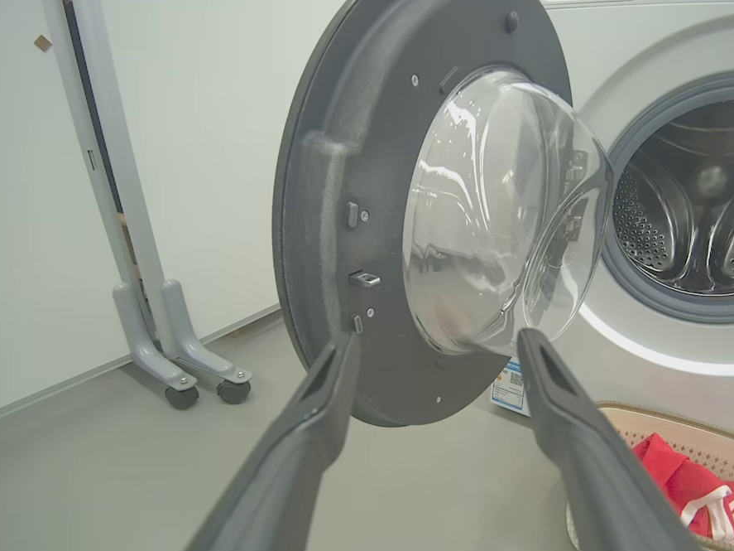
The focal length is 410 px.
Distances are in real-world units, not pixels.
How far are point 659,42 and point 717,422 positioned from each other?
542mm

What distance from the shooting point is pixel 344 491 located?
0.580 metres

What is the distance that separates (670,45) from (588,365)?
473mm

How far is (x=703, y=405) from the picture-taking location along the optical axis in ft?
1.708

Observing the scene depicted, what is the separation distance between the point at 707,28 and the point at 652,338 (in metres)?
0.422

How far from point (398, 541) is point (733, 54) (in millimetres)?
757

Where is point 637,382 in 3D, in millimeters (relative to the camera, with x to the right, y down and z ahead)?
(429, 170, 575)

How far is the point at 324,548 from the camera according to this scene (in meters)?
0.505

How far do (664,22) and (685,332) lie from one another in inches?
16.70

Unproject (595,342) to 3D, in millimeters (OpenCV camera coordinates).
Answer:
(374, 110, 610)

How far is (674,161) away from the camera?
50.7cm

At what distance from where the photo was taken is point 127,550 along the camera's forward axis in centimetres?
46.6

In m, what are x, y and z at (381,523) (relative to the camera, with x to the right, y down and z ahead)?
(0.020, 0.345, 0.544)

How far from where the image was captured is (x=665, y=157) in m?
0.513

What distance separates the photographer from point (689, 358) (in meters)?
0.536

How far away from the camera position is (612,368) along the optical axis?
595 mm

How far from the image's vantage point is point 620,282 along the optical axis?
0.575 m

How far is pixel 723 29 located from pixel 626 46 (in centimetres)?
10.9
